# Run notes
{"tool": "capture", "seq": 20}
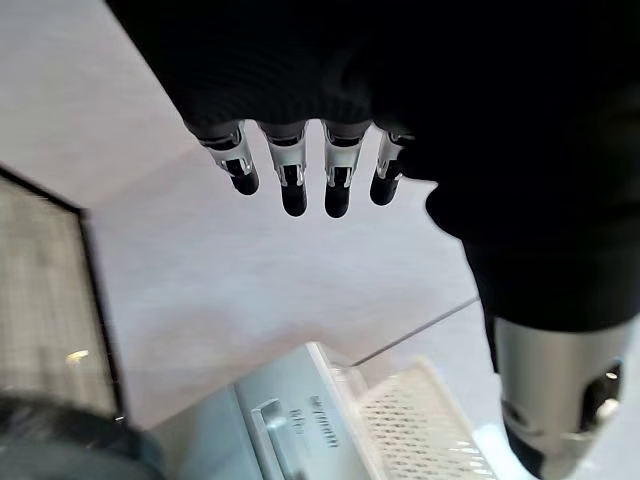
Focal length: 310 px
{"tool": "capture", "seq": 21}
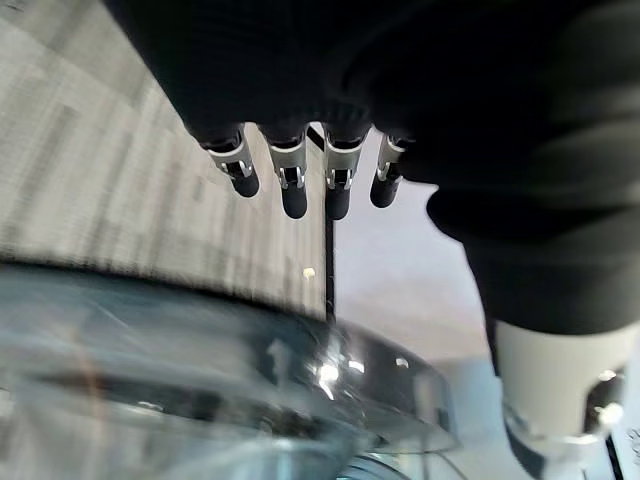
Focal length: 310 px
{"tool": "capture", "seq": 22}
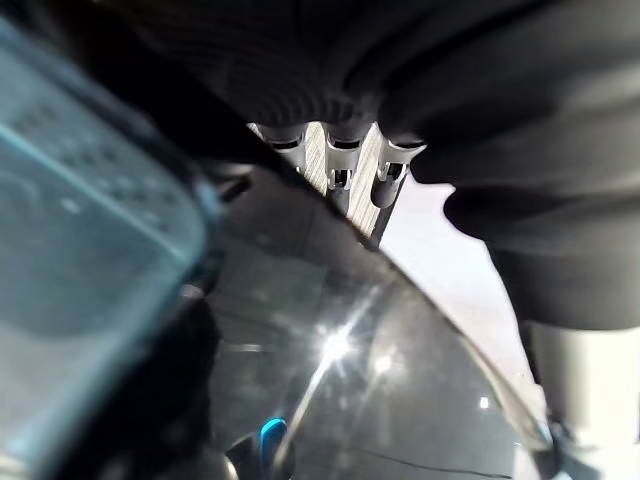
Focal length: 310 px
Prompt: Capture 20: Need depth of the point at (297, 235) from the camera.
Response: 101.6 centimetres.

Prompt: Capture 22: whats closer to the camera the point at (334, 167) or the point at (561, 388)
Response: The point at (561, 388).

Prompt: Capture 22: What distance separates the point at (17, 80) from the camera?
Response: 8.9 centimetres.

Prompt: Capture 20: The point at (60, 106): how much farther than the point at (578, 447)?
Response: 82.5 centimetres.

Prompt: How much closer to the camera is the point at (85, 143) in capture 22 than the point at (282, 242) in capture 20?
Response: 90.8 centimetres.

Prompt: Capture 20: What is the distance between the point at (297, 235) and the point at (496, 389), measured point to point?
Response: 70.5 centimetres.

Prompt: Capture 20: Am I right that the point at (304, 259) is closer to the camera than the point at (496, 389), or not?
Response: No.

